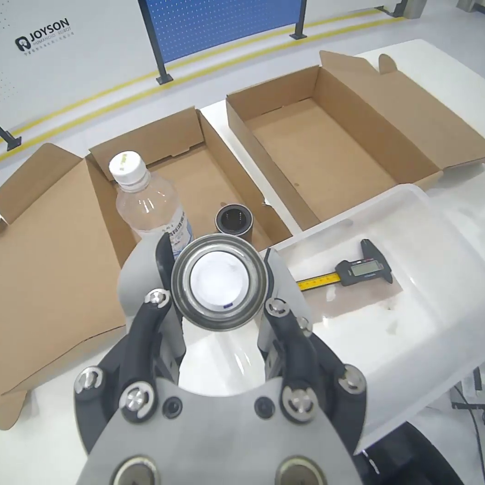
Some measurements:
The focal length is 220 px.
If y increases upward from the bottom of the image, is the y of the bottle located at [150, 201] minus the y of the steel bearing located at [180, 281] negative or positive?
Positive
If the image centre were the origin and the x-axis pointed right, would the bottle located at [150, 201]'s x value be positive or negative?
Negative
